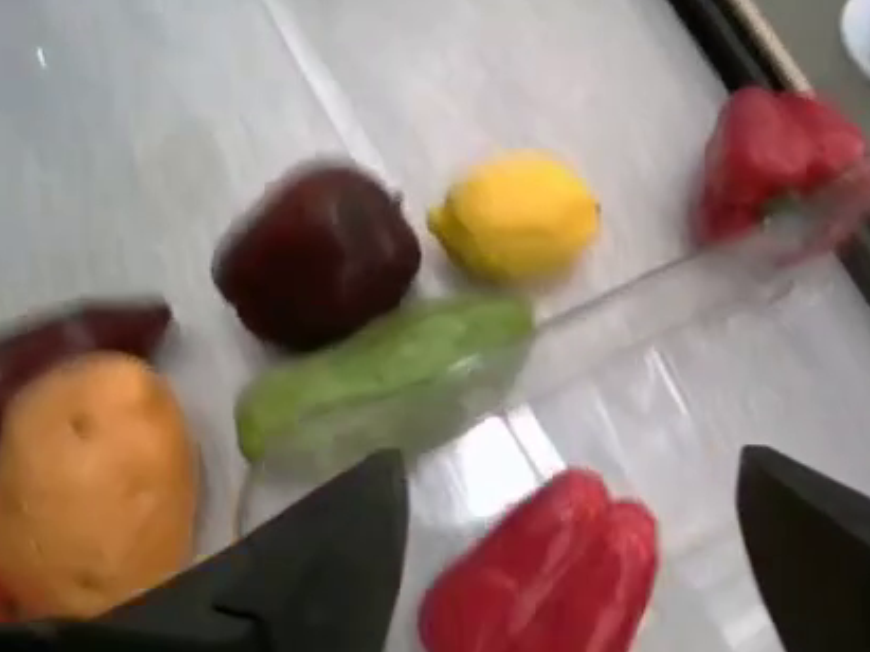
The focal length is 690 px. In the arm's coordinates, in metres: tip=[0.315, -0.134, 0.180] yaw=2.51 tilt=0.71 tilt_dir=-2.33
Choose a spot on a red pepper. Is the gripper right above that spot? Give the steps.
Red pepper: at (545, 593)
Where the gripper would land: (496, 549)
Error right in the image ≈ 0.015 m
Error up in the image ≈ -0.014 m
Image right, in the arm's axes = (cos(yaw), sin(yaw)) = (cos(2.51), sin(2.51)) = (-0.807, 0.590)
Image up, in the arm's axes = (-sin(yaw), cos(yaw)) = (-0.590, -0.807)
Move = error right × image right + error up × image up = 0.015 × (-0.807, 0.590) + (-0.014) × (-0.590, -0.807) = (-0.004, 0.020) m
Goal = tip + move = (0.315, -0.134) + (-0.004, 0.020) = (0.311, -0.114) m
Distance to move = √((-0.004)² + 0.020²) = 0.02040 m
Lined up (within 0.02 m)? 0.02040 ≥ 0.02, so no
